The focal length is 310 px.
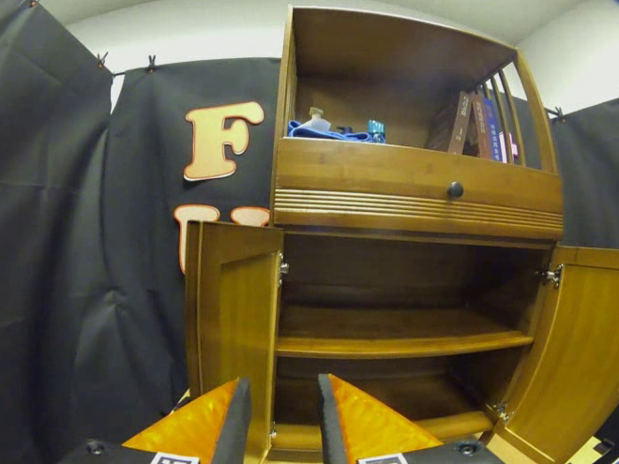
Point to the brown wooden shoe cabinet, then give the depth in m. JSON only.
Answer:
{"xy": [414, 182], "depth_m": 0.447}

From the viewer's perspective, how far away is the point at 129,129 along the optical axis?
3.116 feet

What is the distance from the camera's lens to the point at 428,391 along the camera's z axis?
706mm

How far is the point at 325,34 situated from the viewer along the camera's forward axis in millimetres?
609

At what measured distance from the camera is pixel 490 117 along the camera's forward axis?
660 mm

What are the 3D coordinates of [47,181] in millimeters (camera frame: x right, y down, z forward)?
(-750, -177, 609)

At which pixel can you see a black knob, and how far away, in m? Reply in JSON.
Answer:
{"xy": [455, 189], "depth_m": 0.433}

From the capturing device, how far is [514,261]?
613 mm

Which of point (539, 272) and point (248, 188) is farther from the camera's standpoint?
point (248, 188)

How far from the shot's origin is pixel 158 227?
971 mm

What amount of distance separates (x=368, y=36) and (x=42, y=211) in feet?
3.39

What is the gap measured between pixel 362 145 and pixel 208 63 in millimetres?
990

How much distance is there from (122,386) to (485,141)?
57.32 inches

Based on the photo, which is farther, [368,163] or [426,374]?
[426,374]

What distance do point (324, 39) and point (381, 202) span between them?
1.815ft

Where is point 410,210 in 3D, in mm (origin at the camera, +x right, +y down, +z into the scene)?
(156, -38, 445)

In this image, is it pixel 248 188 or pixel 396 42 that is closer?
pixel 396 42

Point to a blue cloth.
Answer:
(330, 131)

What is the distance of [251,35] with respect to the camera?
1066mm

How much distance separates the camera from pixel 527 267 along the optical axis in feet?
1.81
